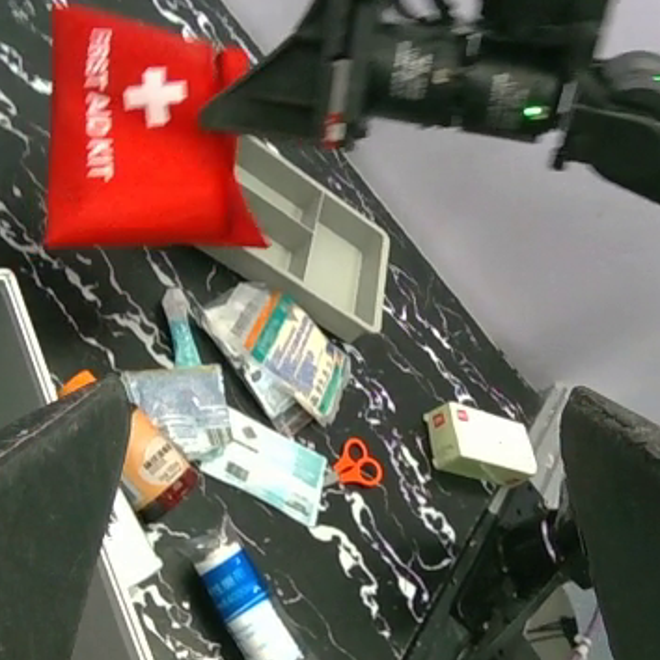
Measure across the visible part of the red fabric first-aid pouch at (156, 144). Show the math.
True size ≈ 14.0 cm
Edges: (156, 28), (156, 245)
Size in pixels = 245 - 28 = 217 px
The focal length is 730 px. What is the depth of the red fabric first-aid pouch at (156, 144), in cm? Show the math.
Distance from the camera = focal length · true size / size in pixels = 730 · 14.0 / 217 = 47.1 cm
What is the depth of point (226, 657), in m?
0.450
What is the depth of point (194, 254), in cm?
61.2
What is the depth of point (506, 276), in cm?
86.5
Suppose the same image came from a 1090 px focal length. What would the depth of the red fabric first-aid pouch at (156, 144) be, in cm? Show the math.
Distance from the camera = focal length · true size / size in pixels = 1090 · 14.0 / 217 = 70.3 cm
